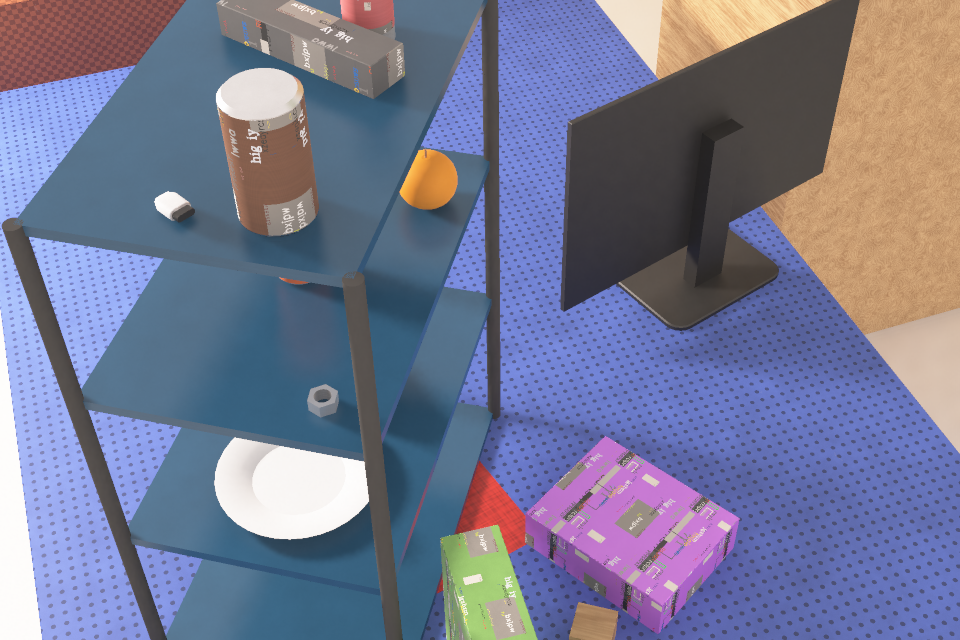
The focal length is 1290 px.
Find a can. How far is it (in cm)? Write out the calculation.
Position in the image: (268, 151)
Opposite edges: (255, 69), (285, 235)
Apparent size = sqrt((285 - 255)**2 + (235 - 69)**2) = 169 px
Actual size ~ 13.3 cm
Depth = focal length * actual size / apparent size = 1290 * 13.3 / 169 = 101.5 cm
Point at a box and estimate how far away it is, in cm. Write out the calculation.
Position in the image: (315, 42)
Opposite edges: (299, 67), (321, 11)
Apparent size = sqrt((321 - 299)**2 + (67 - 11)**2) = 60 px
Actual size ~ 5.7 cm
Depth = focal length * actual size / apparent size = 1290 * 5.7 / 60 = 122.5 cm
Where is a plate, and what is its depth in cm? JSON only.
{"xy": [288, 489], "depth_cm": 139.2}
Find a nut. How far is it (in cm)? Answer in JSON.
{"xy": [324, 406], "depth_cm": 117.7}
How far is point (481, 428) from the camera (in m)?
1.737
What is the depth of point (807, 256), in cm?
266.2
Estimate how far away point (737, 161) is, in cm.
180.2
